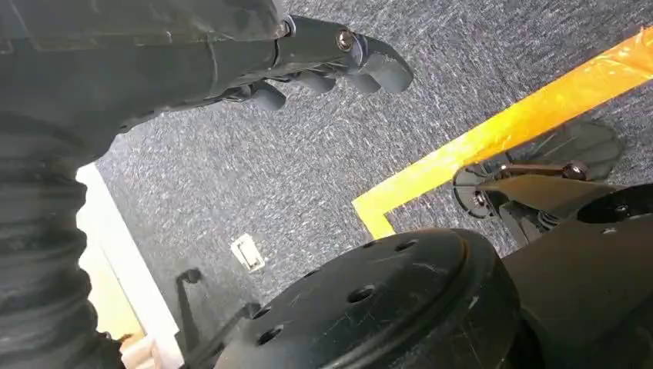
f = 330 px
Which is farther from the spot the photo was taken from, pixel (450, 80) or pixel (279, 227)?
Pixel (279, 227)

Which is farther from the spot the photo was taken from, pixel (566, 95) or pixel (172, 197)?
Pixel (172, 197)

Which is farther from the spot the photo was taken from, pixel (450, 51) or pixel (144, 192)?
Pixel (144, 192)

How far away from the viewer does pixel (237, 301) sit?
26.6 cm

Distance, pixel (566, 95) to pixel (144, 192)?
31.6 cm

dist pixel (450, 80) to pixel (237, 301)?
22.5 cm

